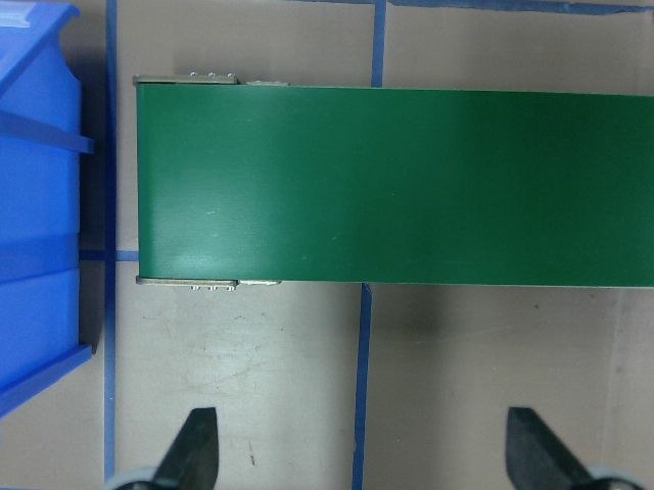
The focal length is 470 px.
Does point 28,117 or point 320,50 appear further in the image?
point 320,50

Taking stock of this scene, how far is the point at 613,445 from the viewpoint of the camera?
0.457 meters

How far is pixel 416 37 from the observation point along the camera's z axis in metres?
0.423

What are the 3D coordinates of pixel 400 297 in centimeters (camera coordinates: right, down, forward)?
(6.6, 4.7, 44.2)

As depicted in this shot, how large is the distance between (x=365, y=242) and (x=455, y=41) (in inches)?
8.16

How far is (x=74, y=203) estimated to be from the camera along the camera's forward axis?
1.361 feet

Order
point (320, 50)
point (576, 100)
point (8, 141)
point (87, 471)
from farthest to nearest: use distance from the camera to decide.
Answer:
point (87, 471) > point (320, 50) > point (576, 100) > point (8, 141)

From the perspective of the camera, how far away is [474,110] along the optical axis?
14.23 inches

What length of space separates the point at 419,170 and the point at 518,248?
0.324 feet

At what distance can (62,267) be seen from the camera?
0.403m

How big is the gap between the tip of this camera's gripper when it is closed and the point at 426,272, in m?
0.221

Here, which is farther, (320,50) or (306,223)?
(320,50)

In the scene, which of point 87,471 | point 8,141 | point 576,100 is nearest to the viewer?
point 8,141

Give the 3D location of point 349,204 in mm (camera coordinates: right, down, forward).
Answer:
(16, -33, 366)

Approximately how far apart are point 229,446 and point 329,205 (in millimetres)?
258

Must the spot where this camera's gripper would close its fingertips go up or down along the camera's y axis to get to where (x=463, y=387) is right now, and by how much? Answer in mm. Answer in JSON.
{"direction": "down", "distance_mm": 76}

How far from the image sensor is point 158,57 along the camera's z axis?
0.422 m

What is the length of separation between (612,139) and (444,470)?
1.085 feet

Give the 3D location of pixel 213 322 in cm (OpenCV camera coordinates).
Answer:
(-10.9, 7.0, 44.2)

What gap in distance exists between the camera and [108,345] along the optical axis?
17.45 inches

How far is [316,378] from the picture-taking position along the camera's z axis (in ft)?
1.469

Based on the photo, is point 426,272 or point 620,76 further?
point 620,76

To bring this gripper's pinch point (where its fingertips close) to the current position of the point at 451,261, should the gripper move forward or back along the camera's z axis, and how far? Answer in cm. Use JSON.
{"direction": "forward", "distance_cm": 20.9}

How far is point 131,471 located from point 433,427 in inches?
11.53

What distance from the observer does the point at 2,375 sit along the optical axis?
0.328 metres

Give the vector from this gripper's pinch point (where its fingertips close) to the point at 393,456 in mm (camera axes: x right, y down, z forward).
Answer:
(49, 144, 295)

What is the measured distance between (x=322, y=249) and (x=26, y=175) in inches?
8.73
